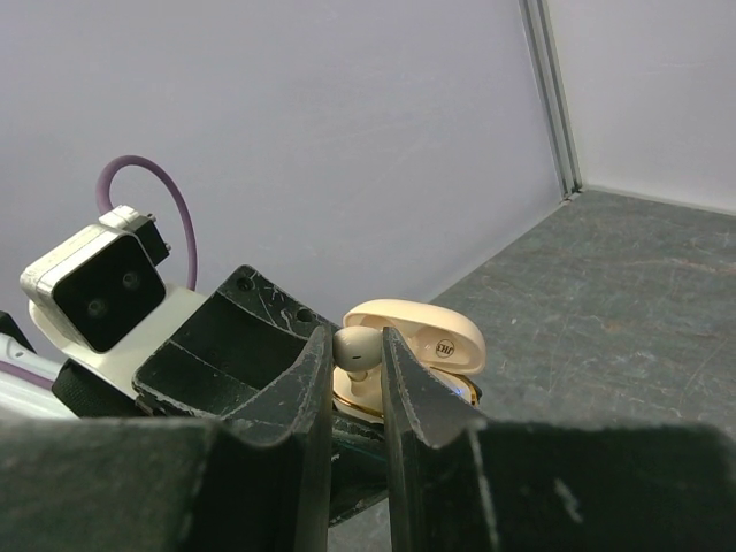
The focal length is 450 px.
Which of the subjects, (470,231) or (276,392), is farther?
(470,231)

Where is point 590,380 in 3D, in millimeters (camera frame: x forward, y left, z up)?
(514, -259, -119)

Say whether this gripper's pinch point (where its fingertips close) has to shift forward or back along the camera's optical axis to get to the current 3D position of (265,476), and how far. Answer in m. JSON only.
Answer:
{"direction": "back", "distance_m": 0.103}

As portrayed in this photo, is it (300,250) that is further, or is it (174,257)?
(300,250)

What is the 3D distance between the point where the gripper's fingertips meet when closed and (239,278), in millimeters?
83

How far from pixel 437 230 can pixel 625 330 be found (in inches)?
14.01

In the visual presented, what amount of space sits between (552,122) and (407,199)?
320 mm

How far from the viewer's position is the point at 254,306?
0.200m

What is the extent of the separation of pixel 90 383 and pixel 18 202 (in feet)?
1.434

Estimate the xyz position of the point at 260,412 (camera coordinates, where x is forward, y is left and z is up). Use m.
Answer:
(0.082, 0.019, -0.025)

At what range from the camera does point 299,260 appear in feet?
2.353

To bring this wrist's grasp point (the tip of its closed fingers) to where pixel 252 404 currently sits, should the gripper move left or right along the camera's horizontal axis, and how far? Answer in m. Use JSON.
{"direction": "left", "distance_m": 0.020}

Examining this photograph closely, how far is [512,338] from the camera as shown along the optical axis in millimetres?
615

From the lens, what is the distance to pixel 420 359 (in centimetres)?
16.2

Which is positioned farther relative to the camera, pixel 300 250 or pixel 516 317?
pixel 300 250

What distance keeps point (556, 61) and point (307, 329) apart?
0.775m

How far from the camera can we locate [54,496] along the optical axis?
0.031 metres

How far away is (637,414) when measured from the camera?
0.458 m

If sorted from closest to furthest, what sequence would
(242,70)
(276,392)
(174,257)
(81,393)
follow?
(276,392), (81,393), (242,70), (174,257)

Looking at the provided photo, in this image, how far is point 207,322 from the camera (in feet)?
0.659

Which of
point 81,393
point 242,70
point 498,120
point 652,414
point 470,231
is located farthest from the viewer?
point 470,231

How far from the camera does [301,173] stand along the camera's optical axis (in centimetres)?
67.3

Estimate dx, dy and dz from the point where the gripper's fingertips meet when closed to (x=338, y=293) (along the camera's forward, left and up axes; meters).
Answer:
(0.617, 0.044, -0.008)

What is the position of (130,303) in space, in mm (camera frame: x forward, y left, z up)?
(201, 106, -12)

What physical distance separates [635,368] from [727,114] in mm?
375

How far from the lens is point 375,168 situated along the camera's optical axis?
2.363ft

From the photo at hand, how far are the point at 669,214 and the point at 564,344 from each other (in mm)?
301
